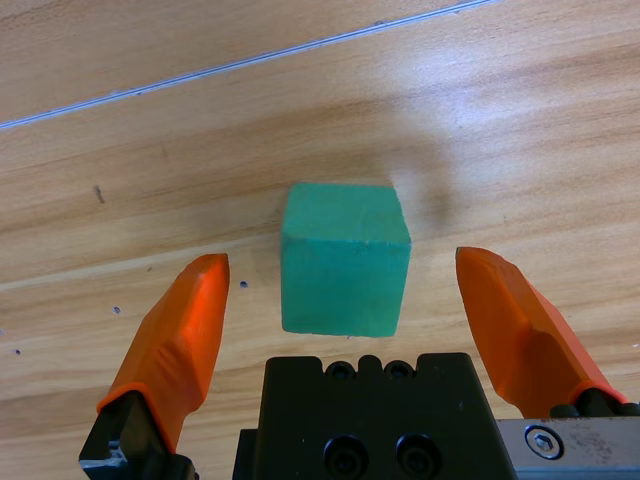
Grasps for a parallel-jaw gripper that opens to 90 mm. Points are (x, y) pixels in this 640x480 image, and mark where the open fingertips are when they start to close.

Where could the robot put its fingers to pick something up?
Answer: [[258, 236], [421, 248]]

